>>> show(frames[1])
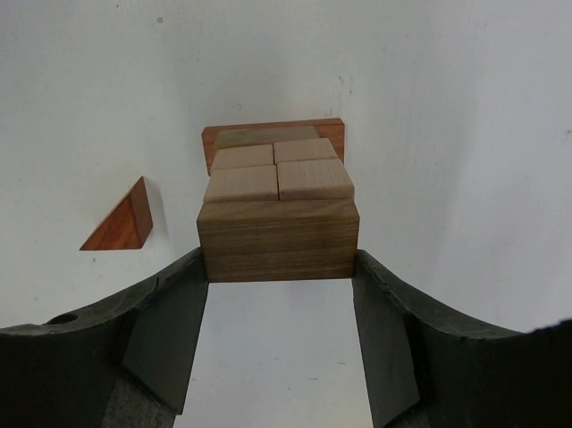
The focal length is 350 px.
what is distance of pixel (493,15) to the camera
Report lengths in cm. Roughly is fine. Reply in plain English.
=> 21cm, roughly.
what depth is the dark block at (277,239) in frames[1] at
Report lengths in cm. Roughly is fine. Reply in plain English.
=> Close to 13cm.
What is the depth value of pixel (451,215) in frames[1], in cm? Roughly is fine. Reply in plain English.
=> Pixel (451,215) in frames[1] sits about 27cm away.
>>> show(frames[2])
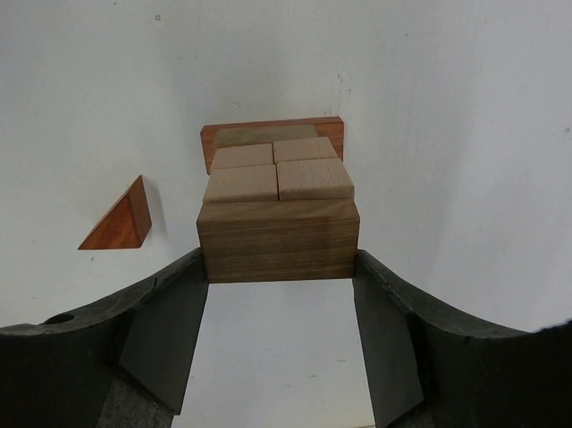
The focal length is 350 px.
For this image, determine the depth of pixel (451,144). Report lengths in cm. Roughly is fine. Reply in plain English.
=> Approximately 25cm.
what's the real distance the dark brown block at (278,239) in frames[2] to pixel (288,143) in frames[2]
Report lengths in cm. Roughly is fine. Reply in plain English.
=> About 7cm.
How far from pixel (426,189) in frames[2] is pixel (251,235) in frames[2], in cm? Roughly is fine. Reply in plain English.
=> Somewhere around 18cm.
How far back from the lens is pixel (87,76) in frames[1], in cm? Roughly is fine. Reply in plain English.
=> I'd say 21cm.
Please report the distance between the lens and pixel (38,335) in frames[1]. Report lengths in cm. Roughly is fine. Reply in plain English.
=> That's 5cm.
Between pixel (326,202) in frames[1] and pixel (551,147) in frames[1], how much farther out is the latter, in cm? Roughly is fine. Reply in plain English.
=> Pixel (551,147) in frames[1] sits 12cm further back.
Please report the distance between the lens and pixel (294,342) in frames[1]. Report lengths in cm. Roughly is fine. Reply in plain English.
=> The depth is 34cm.
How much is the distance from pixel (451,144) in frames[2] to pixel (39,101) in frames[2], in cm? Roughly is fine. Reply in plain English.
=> Straight line: 27cm.
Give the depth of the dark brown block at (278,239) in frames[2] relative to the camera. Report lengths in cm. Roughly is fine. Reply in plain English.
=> I'd estimate 13cm.
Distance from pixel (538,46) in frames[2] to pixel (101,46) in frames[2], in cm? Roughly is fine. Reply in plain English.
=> I'd say 26cm.
